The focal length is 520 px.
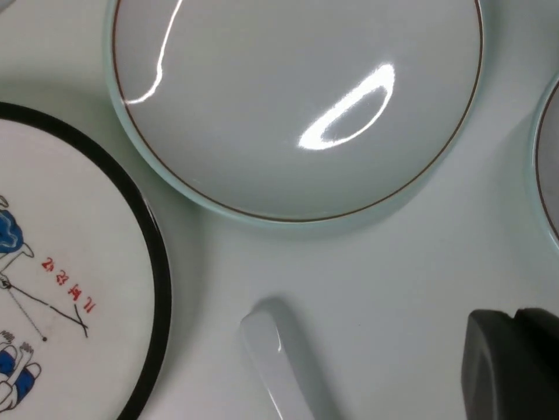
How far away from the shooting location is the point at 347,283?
0.839 ft

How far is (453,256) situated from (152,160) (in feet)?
0.498

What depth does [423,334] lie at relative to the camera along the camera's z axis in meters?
0.251

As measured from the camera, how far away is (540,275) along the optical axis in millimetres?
252

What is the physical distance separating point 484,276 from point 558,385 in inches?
6.91

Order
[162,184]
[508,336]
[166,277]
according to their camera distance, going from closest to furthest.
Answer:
1. [508,336]
2. [166,277]
3. [162,184]

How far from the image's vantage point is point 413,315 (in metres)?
0.252

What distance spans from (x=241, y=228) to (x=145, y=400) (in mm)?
89

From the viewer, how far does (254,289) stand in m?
0.258

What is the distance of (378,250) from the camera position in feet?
0.842

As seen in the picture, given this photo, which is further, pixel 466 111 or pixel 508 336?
pixel 466 111

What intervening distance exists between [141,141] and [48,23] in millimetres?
87

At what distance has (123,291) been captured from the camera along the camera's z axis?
0.819 ft

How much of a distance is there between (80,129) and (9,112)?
0.106 ft

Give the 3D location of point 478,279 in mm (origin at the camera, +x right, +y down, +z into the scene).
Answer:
(97, 34, 253)

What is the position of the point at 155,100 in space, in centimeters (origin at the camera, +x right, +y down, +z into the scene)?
(-6.0, -5.3, 26.0)

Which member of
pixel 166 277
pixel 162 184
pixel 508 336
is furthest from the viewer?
pixel 162 184

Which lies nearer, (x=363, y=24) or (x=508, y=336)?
(x=508, y=336)

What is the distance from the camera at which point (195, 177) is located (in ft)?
0.819

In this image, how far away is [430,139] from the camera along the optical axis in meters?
0.251

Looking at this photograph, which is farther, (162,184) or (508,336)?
(162,184)

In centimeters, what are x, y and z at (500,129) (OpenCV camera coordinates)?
(11.1, -4.1, 26.1)

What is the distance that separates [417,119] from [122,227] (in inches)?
5.86
